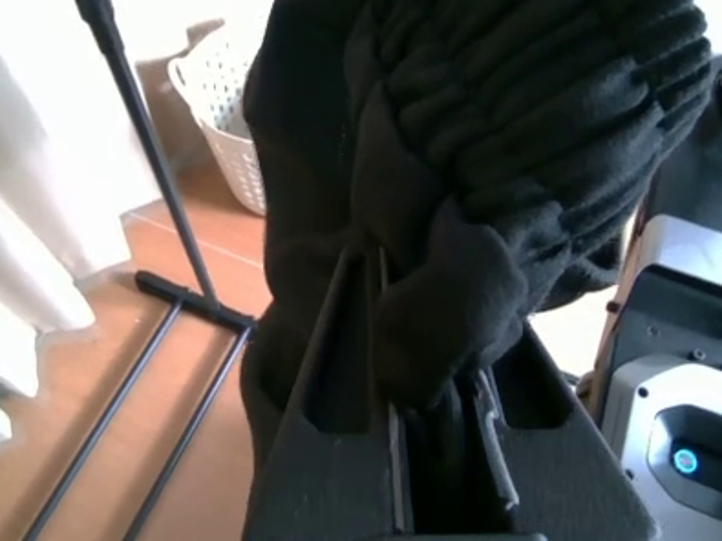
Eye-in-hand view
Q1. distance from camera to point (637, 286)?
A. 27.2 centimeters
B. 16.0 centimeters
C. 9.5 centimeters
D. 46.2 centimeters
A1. D

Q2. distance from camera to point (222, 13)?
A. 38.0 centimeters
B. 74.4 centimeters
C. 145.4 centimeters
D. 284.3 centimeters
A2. C

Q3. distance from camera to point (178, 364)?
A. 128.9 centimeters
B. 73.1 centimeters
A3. A

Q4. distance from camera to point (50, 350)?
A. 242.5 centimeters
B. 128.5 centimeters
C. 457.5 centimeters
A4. B

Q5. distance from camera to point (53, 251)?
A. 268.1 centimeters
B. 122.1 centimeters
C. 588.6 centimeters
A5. B

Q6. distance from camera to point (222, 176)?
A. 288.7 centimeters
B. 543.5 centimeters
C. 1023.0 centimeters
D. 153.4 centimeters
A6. D

